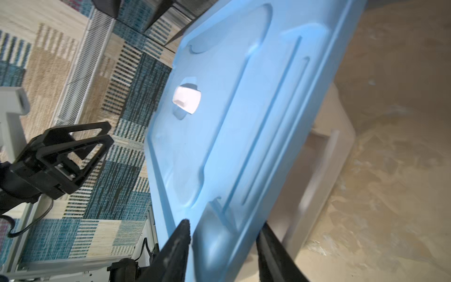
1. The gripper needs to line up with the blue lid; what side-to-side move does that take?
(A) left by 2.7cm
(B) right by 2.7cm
(B)
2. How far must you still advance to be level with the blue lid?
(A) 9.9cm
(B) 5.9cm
(B)
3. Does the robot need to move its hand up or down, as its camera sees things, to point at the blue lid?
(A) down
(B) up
(B)
